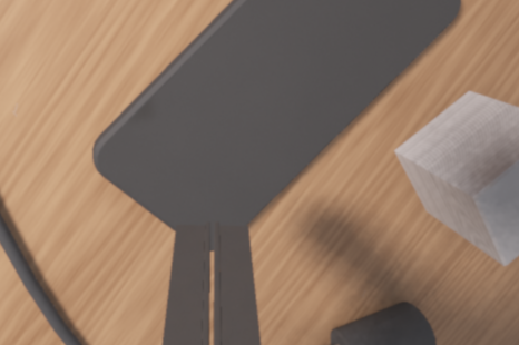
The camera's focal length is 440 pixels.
Prompt: How far away from the fingertips is the plug?
Response: roughly 155 millimeters

Prompt: How far away from the fingertips is the block?
Response: roughly 123 millimeters

Prompt: How far away from the fingertips is the phone?
Response: roughly 81 millimeters

Prompt: How far away from the fingertips is the point at (225, 117)?
Response: roughly 64 millimeters

